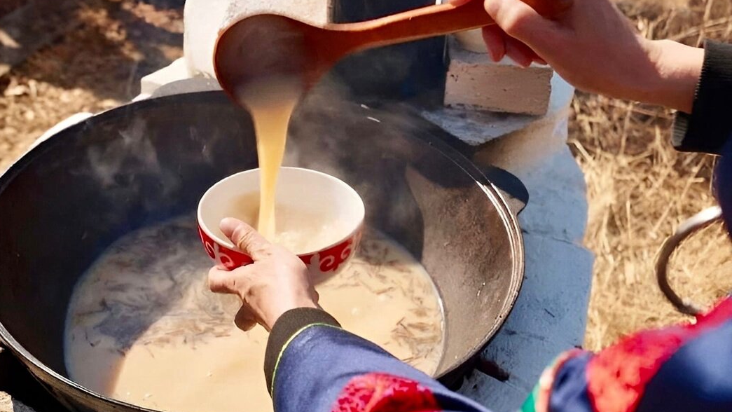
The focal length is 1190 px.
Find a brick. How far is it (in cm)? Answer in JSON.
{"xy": [496, 84], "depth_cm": 123.8}
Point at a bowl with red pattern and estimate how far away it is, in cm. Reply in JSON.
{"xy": [298, 217], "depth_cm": 116.2}
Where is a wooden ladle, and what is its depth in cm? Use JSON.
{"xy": [337, 41], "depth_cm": 108.6}
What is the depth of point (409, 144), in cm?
119.9
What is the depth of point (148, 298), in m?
1.18
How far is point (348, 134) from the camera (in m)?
1.23
